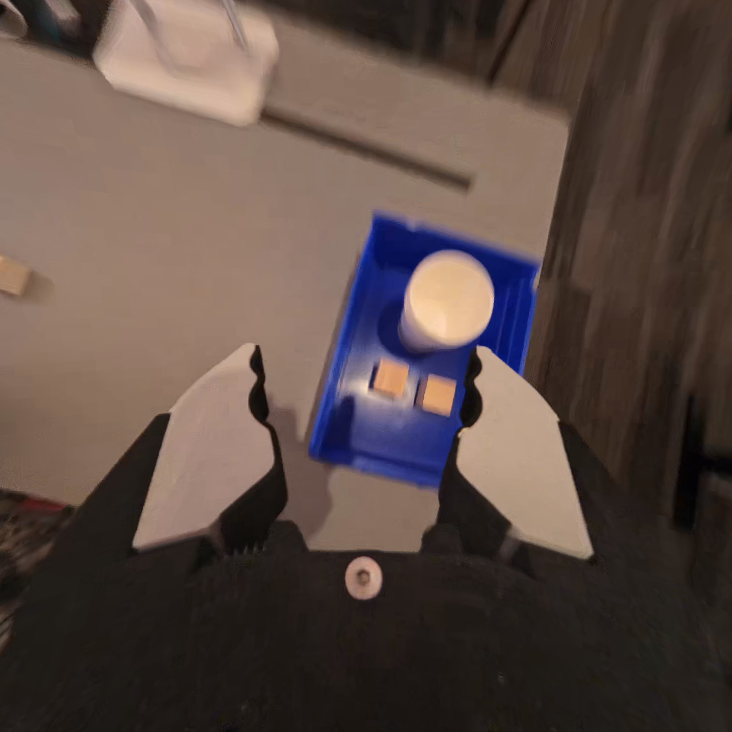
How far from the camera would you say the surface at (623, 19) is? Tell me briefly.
The estimated depth of the surface at (623, 19) from the camera is 147.9 cm.
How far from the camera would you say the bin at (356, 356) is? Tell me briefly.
The estimated depth of the bin at (356, 356) from the camera is 43.8 cm.
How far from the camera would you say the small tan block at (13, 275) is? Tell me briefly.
The estimated depth of the small tan block at (13, 275) from the camera is 39.1 cm.
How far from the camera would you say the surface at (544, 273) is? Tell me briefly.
The estimated depth of the surface at (544, 273) from the camera is 131.3 cm.
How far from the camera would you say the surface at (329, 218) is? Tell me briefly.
The estimated depth of the surface at (329, 218) from the camera is 45.8 cm.
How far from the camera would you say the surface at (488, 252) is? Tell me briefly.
The estimated depth of the surface at (488, 252) from the camera is 37.1 cm.
